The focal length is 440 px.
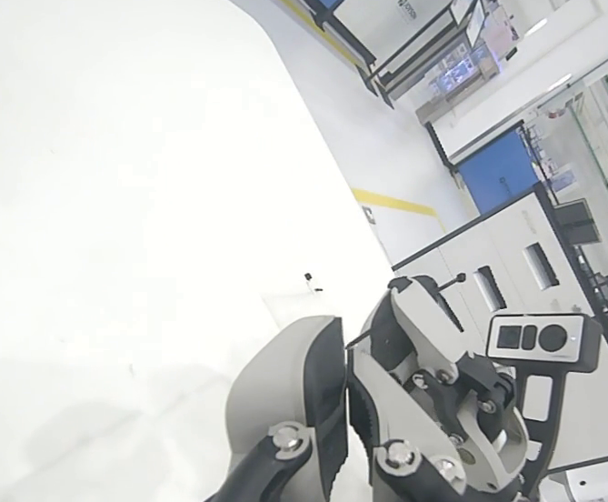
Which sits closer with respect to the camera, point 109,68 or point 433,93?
point 109,68

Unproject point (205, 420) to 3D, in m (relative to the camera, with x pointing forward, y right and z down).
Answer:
(0.223, -0.056, 0.096)

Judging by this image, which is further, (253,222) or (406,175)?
(406,175)

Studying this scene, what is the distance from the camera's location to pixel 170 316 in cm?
25.0

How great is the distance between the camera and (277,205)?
16.51 inches

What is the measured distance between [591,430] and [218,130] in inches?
46.87

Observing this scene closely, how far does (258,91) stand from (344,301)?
10.19 inches

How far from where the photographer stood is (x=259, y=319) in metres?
0.307

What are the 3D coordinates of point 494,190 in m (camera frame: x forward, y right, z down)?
(4.481, 2.056, -0.630)

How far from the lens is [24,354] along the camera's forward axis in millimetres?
182

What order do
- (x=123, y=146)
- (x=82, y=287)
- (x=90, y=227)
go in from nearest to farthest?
(x=82, y=287), (x=90, y=227), (x=123, y=146)

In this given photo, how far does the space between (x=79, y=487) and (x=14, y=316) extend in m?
0.080

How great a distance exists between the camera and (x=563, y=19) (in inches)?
138.93

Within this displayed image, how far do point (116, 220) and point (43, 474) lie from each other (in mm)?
149

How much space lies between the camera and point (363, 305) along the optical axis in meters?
0.448

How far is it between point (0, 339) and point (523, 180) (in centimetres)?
488.9

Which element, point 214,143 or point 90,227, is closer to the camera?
point 90,227

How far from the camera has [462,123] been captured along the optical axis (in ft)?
13.644

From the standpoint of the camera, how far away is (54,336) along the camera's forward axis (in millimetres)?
196

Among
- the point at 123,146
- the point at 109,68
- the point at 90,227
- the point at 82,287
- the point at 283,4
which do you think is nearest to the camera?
the point at 82,287

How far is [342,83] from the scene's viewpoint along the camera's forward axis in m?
2.901

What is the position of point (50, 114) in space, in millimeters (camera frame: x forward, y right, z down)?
(274, -144, -74)

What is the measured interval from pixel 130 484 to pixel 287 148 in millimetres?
397
